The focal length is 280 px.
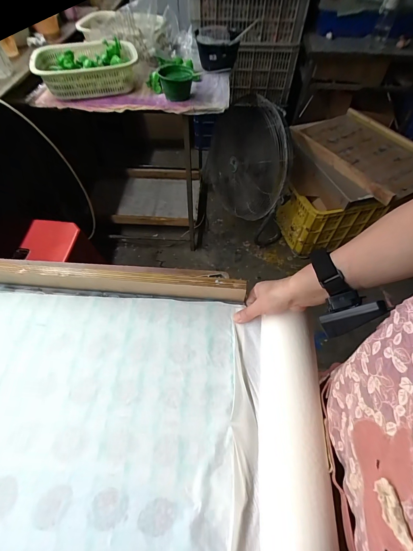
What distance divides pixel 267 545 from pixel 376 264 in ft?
1.045

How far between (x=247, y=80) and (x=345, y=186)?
3.177 feet

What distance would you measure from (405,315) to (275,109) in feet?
4.096

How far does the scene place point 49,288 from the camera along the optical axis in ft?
1.554

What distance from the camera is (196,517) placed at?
30.5cm

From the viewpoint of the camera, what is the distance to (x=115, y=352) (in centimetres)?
40.9

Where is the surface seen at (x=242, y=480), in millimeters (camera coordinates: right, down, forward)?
(41, 234, 319)

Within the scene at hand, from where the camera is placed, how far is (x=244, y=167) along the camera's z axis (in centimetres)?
134.2

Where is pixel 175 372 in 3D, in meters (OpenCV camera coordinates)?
(-0.044, 0.138, 0.394)

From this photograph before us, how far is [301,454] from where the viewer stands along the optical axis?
1.027 ft

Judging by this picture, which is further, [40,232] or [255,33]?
[255,33]

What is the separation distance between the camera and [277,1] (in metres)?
1.433

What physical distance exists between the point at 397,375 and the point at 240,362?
8.57 inches

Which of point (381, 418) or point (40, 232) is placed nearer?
point (381, 418)

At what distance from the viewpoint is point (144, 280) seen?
43.8 centimetres

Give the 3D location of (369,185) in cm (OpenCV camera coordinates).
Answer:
(68.1, -37.4, 116.0)

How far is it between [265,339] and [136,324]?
0.649ft

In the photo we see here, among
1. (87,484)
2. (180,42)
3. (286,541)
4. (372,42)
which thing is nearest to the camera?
(286,541)

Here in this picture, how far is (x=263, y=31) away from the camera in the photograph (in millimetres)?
1486

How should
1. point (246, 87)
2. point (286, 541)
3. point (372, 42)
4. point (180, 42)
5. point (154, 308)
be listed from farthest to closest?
point (246, 87)
point (372, 42)
point (180, 42)
point (154, 308)
point (286, 541)

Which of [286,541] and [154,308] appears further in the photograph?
[154,308]

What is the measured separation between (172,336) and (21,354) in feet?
0.722

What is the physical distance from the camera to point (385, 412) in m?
0.222
